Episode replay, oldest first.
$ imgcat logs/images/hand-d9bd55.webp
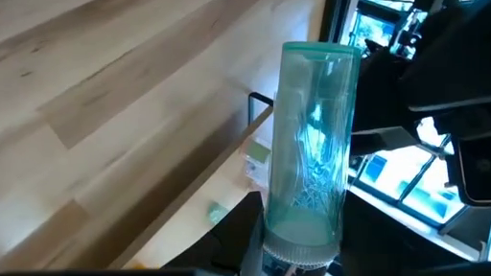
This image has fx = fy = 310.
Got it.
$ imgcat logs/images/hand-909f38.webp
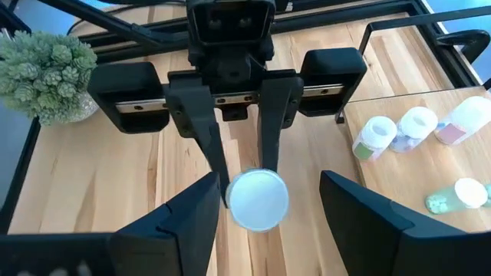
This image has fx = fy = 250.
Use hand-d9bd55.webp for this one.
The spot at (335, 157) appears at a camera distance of 90 mm.
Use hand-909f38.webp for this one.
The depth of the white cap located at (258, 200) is 120 mm.
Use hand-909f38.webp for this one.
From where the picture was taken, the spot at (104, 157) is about 413 mm away.
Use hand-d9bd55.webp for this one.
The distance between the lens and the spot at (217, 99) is 384 mm.
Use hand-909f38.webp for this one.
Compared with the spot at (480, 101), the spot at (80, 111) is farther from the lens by 132 mm.
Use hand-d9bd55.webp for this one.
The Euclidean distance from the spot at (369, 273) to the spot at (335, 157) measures 34 mm.
